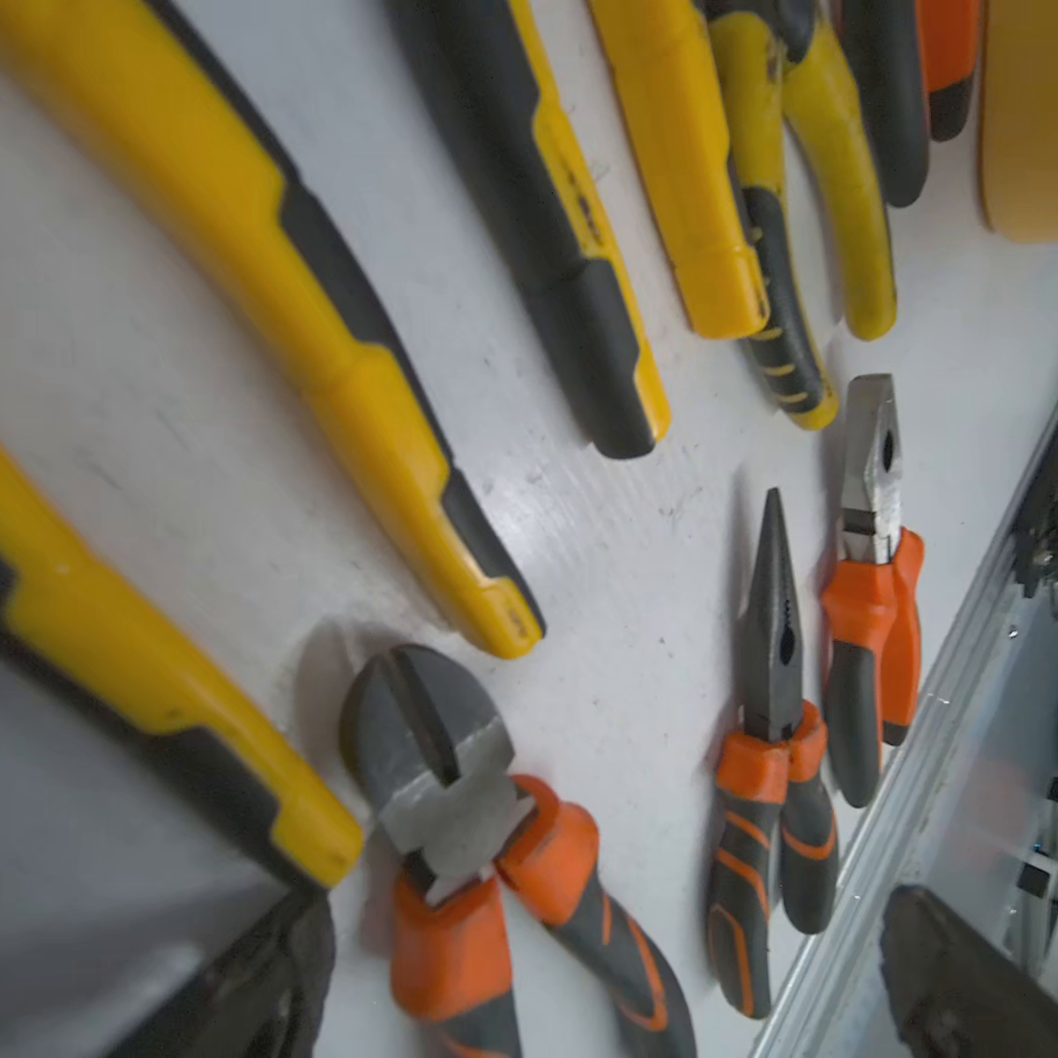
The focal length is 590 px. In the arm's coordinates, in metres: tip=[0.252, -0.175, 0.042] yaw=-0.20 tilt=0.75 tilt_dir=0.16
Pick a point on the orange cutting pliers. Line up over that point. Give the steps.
Orange cutting pliers: pixel (456, 825)
Where the gripper would land: (514, 847)
Gap right in the picture ≈ -0.011 m
Gap up in the picture ≈ 0.008 m
Picture right, in the arm's axes = (cos(yaw), sin(yaw)) = (cos(-0.20), sin(-0.20)) = (0.980, -0.199)
Picture up, in the arm's axes = (-sin(yaw), cos(yaw)) = (0.199, 0.980)
Move = gap right × picture right + gap up × picture up = -0.011 × (0.980, -0.199) + 0.008 × (0.199, 0.980) = (-0.009, 0.010) m
Target = tip + move = (0.252, -0.175) + (-0.009, 0.010) = (0.243, -0.165) m
Length of the move = √((-0.009)² + 0.010²) = 0.013 m
Lined up to begin with (within 0.02 m)? 0.013 < 0.02, so yes
